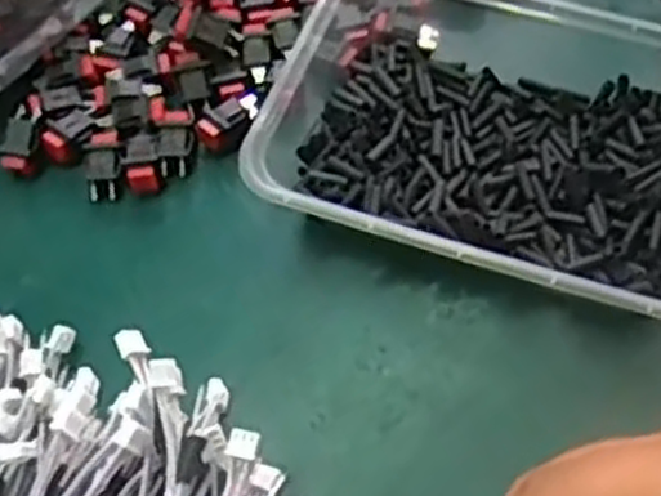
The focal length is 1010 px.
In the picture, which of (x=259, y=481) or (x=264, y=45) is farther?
(x=264, y=45)

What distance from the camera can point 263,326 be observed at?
0.354 meters

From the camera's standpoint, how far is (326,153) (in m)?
0.362

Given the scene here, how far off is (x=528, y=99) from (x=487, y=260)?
92 mm

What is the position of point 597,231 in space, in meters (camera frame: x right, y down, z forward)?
(0.094, -0.006, 0.351)

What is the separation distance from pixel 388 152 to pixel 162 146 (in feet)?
0.277

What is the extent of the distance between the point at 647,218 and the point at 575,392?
68 mm

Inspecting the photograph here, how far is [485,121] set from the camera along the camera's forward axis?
1.236ft

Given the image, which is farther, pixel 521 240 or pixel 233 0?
pixel 233 0

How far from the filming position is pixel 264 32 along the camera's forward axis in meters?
0.400

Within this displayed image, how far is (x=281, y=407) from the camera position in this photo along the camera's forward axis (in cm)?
33.7

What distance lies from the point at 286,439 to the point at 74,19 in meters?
0.191

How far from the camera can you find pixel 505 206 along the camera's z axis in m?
0.357

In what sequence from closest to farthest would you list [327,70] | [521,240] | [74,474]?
[74,474]
[521,240]
[327,70]

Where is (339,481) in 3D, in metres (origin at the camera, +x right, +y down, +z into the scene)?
(0.003, 0.075, 0.322)

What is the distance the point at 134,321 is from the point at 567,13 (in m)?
0.191

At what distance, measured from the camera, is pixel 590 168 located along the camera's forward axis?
36.1 cm

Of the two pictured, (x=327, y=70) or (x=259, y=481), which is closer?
(x=259, y=481)

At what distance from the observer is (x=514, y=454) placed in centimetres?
32.1

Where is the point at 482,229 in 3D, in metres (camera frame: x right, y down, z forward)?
(0.052, -0.006, 0.344)

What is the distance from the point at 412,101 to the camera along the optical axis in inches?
14.88

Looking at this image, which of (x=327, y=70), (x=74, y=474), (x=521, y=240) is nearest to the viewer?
(x=74, y=474)

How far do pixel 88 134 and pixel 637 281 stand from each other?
208mm
